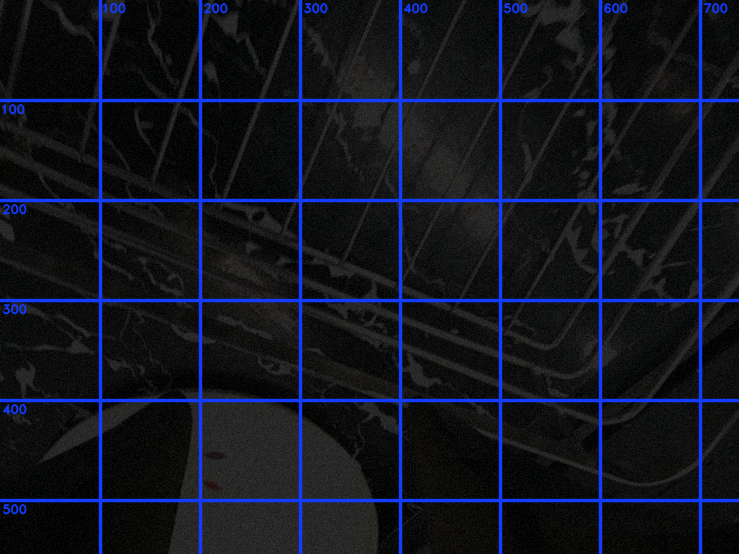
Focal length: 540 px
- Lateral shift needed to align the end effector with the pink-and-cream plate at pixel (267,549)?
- 2.3cm left
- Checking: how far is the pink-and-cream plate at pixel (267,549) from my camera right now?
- 32.7cm
